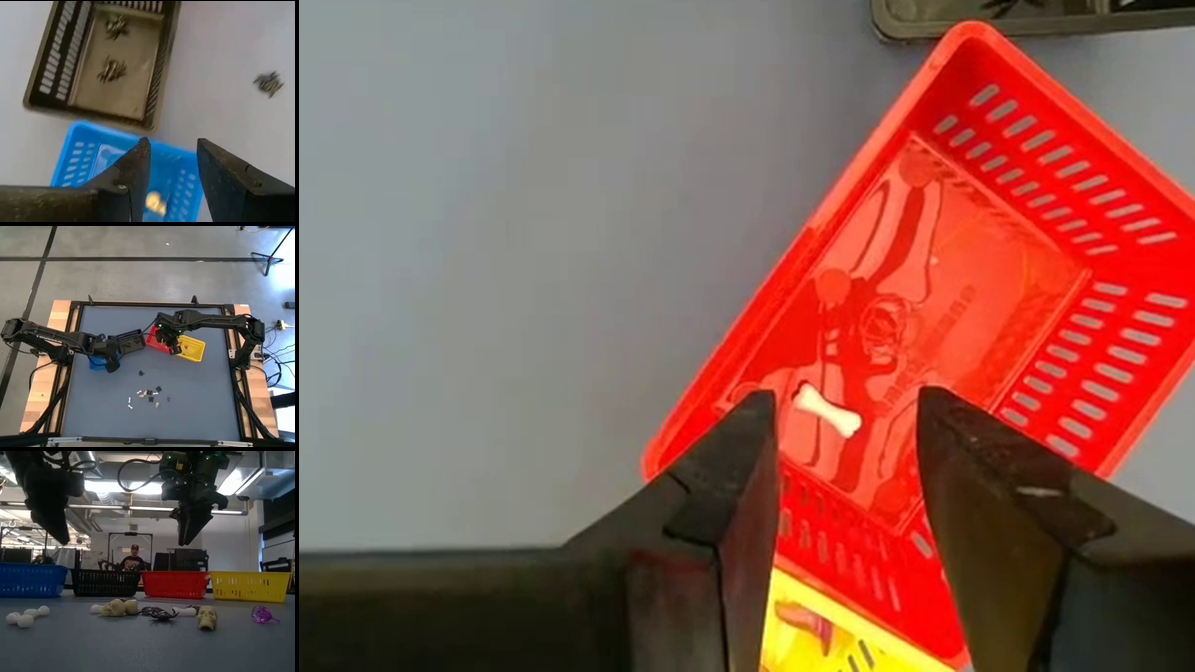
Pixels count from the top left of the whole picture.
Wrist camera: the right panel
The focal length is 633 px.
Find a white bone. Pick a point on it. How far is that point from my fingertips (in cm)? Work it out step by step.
Where the fingertips would meet: at (844, 428), depth: about 10.9 cm
White bone: at (831, 418), depth: about 22.5 cm
Ahead = object depth - fingertip depth = 22.5 - 10.9 = 11.6 cm
Right of the fingertips: about 0.7 cm
Down from the fingertips: about 1.6 cm
Total distance = sqrt(ahead^2 + right^2 + down^2) = sqrt(11.6^2 + 0.7^2 + 1.6^2) = 11.7 cm
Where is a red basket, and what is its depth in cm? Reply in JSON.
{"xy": [981, 281], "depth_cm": 22.9}
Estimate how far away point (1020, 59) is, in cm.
16.8
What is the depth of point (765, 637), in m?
0.233
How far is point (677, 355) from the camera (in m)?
0.224
